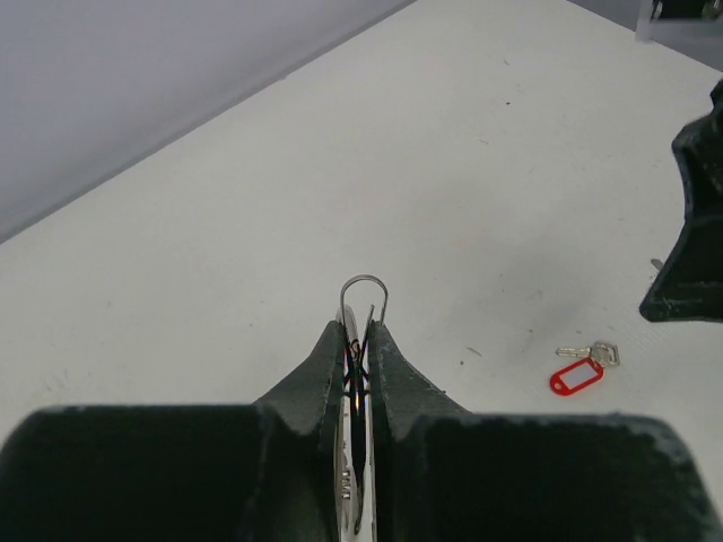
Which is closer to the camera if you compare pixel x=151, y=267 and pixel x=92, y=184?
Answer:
Pixel x=151, y=267.
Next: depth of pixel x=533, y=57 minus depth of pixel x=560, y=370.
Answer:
Around 0.205m.
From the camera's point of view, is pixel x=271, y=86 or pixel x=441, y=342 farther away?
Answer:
Pixel x=271, y=86.
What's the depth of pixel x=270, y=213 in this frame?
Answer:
Around 0.518m.
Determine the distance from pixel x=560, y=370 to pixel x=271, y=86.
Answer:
Around 0.526m.
